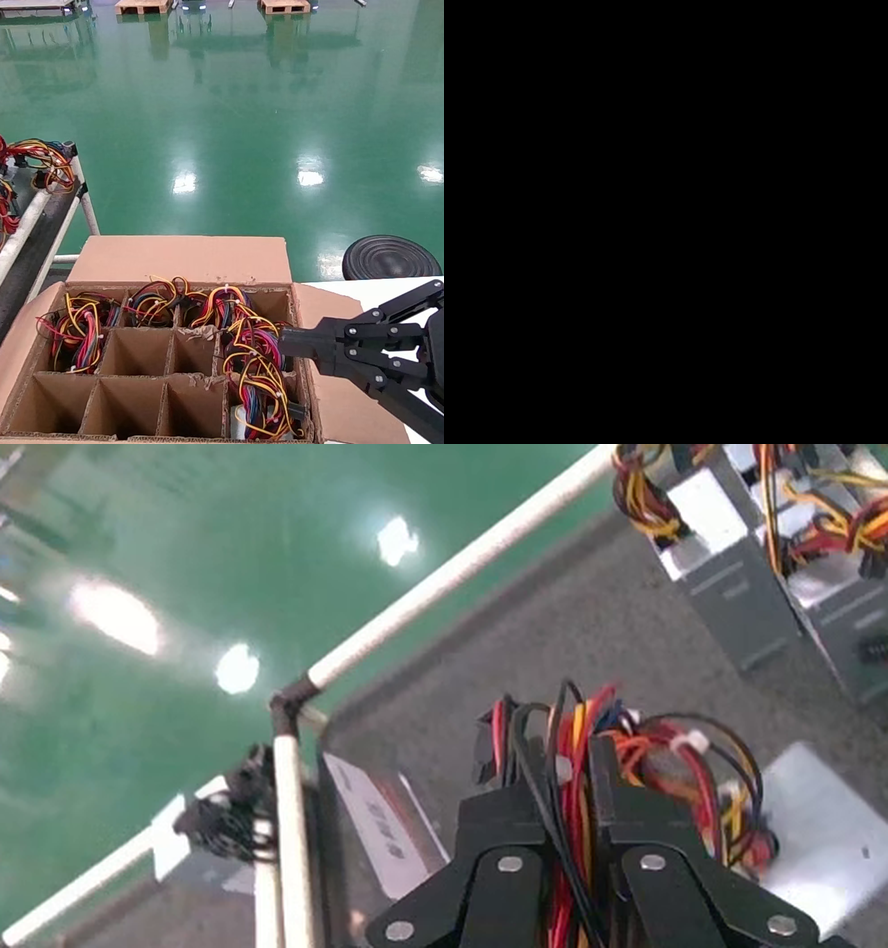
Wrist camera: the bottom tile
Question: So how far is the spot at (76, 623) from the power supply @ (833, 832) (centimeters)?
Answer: ~254.4 centimeters

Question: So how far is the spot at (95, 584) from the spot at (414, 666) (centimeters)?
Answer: ~196.0 centimeters

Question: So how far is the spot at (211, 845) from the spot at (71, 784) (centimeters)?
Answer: ~159.7 centimeters

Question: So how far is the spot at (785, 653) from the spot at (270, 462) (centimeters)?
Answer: ~176.7 centimeters

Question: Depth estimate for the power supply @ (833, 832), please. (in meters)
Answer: I'd say 0.575 meters.

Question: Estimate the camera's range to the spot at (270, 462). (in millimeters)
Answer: Roughly 2159 millimeters.

